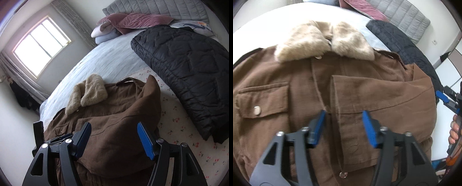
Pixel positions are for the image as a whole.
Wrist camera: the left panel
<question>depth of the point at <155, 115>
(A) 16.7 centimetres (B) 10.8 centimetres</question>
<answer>A</answer>
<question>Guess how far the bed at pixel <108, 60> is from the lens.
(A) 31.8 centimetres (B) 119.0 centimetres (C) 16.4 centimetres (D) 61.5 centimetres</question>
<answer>D</answer>
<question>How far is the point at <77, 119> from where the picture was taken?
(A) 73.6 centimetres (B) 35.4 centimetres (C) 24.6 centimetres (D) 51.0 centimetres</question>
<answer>B</answer>
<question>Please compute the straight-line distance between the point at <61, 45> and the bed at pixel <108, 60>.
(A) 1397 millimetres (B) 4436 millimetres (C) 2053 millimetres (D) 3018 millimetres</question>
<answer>C</answer>
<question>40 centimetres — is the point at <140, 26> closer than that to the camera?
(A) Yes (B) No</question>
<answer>B</answer>
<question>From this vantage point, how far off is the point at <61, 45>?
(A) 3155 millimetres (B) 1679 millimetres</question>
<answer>B</answer>
